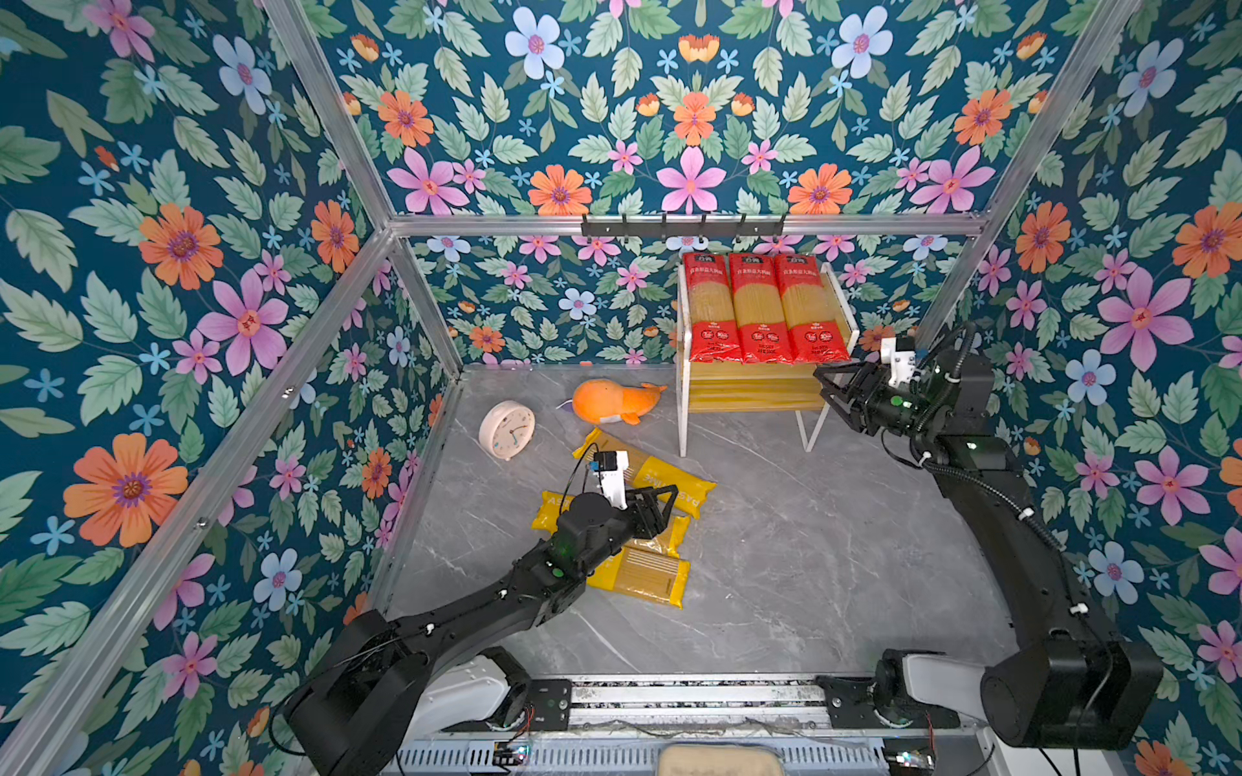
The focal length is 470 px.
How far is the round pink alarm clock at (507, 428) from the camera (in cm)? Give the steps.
Endpoints: (486, 449), (528, 407)
Real size ≈ 12.6 cm
Size in pixels = √((528 - 486)² + (449 - 407)²) = 59 px
Depth = focal length × real size / size in pixels = 470 × 12.6 / 59 = 100.4 cm
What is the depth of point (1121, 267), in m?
0.695
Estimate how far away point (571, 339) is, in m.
1.210
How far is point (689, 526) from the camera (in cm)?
94.6
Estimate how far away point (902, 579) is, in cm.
89.2
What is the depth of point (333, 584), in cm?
83.5
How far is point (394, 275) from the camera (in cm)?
101.7
